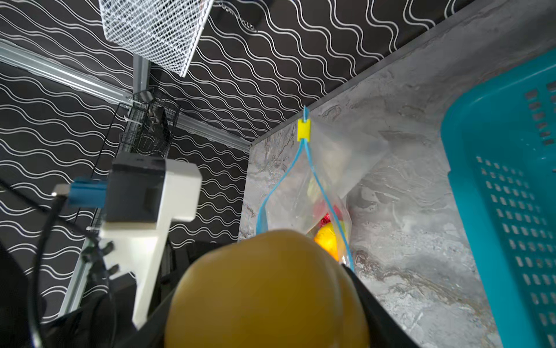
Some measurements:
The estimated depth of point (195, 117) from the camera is 69 centimeters.
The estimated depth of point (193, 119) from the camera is 70 centimeters.
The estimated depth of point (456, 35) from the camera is 28 centimeters.
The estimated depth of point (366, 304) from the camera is 7 centimeters.
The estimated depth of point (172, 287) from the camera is 14 centimeters.
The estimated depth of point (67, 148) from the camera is 51 centimeters.
